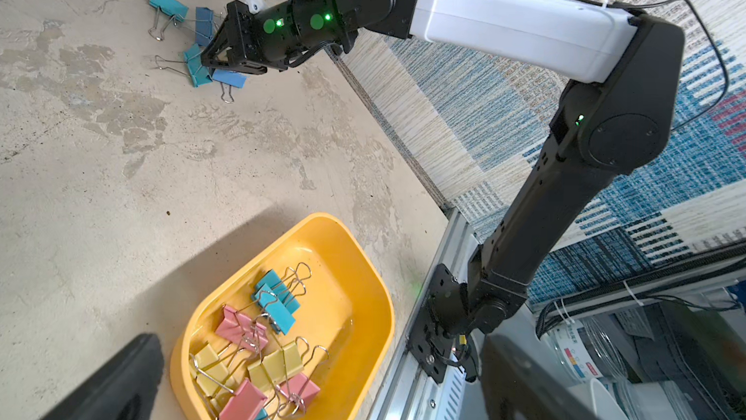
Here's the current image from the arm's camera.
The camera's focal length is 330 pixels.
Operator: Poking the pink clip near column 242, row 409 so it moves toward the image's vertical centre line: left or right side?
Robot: left
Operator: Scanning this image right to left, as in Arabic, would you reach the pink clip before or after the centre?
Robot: after
